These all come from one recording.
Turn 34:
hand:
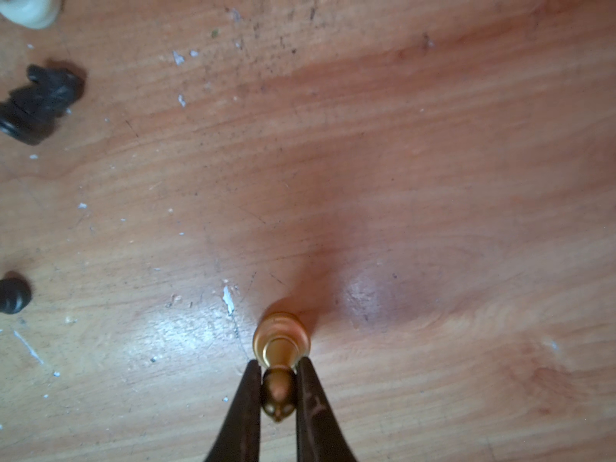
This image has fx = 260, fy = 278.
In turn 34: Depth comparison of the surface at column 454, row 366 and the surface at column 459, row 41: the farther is the surface at column 454, row 366.
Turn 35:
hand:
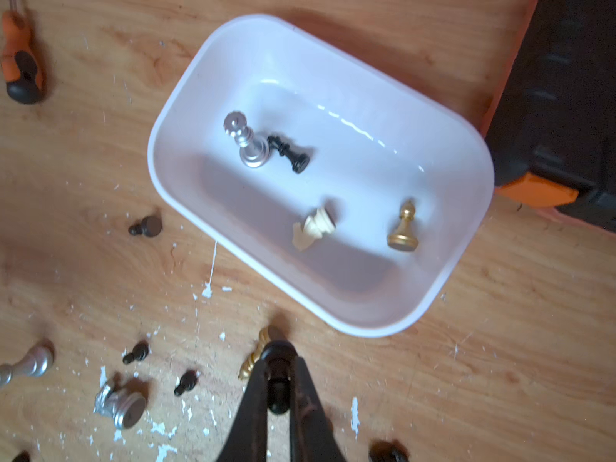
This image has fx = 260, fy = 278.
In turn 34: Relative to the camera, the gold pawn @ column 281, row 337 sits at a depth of 0.107 meters.
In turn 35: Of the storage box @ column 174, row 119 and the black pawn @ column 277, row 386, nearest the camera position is the black pawn.
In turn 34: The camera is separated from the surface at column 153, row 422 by 0.129 meters.
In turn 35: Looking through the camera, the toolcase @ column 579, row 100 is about 0.202 meters away.
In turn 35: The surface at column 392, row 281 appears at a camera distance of 0.246 meters.
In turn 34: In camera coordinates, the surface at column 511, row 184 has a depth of 0.115 meters.
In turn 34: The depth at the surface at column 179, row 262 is 0.112 meters.
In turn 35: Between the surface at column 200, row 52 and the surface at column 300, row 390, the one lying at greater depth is the surface at column 200, row 52.
